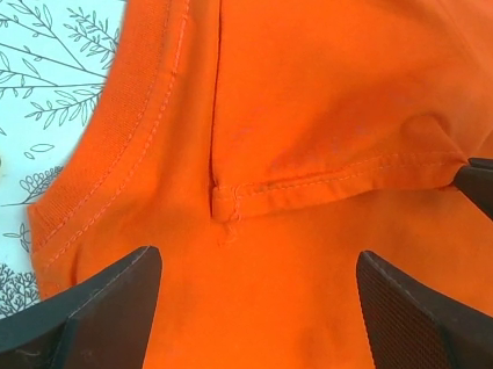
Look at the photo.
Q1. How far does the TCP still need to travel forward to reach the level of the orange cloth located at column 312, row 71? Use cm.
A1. About 11.5 cm along the axis.

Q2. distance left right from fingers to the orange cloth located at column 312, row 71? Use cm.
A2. It's 2.8 cm right.

